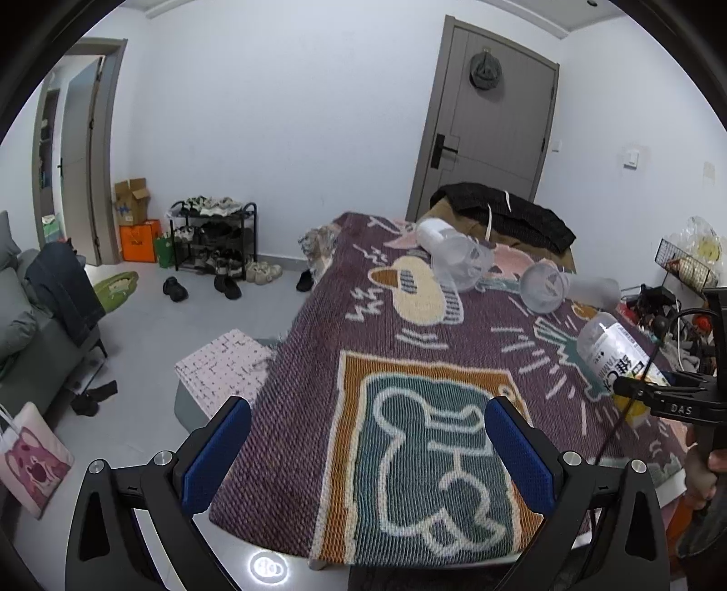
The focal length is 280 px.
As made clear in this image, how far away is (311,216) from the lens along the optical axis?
1757 millimetres

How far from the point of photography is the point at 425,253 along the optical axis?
53.4 centimetres

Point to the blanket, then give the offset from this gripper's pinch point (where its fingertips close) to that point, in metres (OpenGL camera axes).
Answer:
(318, 364), offset (-0.039, -0.006, -0.100)

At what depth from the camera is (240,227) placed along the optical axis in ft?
5.33

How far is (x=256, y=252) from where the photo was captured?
1.89 m

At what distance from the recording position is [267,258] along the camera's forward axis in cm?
191.5

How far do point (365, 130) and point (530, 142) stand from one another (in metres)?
1.12

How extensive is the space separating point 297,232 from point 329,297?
1688mm

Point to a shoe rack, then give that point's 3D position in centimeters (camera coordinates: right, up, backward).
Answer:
[214,237], at (-100.2, 51.9, -160.5)

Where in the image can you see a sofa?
(27, 318)

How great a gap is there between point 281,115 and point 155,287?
141.7cm

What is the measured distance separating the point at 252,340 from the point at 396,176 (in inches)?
55.40

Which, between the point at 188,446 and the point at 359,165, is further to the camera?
the point at 359,165

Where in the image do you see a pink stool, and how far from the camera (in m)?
(223, 368), 0.594 m

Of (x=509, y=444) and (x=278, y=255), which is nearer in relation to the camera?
(x=509, y=444)

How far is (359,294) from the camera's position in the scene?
0.35 m

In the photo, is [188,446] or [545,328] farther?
[545,328]

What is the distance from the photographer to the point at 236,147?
146.9 centimetres

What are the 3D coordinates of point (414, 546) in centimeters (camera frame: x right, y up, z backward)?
(2.8, -13.6, -12.2)

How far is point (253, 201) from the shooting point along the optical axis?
1.68 meters

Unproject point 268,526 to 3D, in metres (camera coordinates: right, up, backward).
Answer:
(-0.053, -0.115, -0.115)
